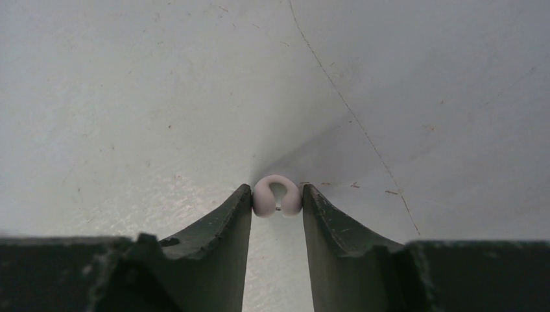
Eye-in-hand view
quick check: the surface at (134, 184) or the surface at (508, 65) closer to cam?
It looks like the surface at (508, 65) is nearer.
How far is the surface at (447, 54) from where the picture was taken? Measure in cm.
13.0 centimetres or so.
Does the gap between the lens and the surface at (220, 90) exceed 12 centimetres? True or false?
True
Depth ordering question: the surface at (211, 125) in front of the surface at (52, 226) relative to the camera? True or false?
True
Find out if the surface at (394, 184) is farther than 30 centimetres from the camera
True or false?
False
